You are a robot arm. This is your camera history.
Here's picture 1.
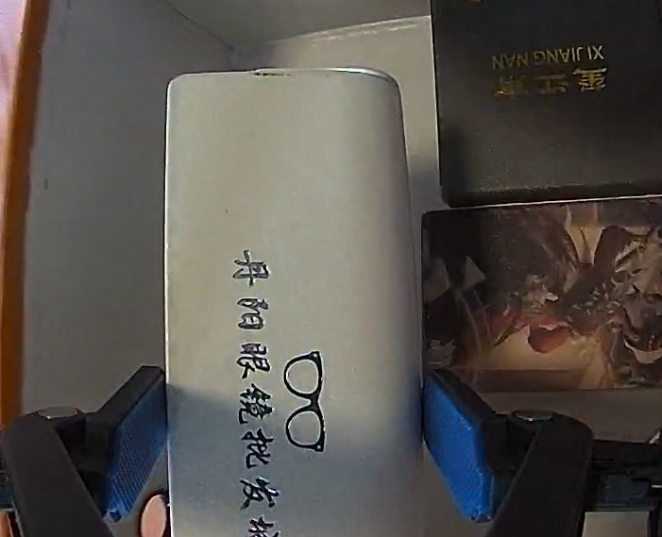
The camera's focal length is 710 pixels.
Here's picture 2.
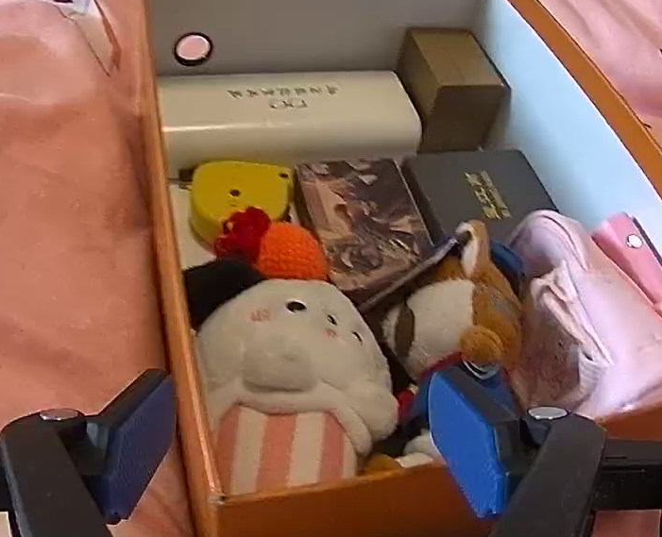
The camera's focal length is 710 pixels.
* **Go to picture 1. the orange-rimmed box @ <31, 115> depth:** 179 mm.
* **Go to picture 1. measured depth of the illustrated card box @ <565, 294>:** 197 mm.
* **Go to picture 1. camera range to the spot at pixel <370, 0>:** 238 mm.
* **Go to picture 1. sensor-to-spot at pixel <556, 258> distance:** 198 mm.
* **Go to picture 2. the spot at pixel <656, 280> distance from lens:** 284 mm.
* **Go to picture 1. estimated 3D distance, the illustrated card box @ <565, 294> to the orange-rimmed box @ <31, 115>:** 160 mm.
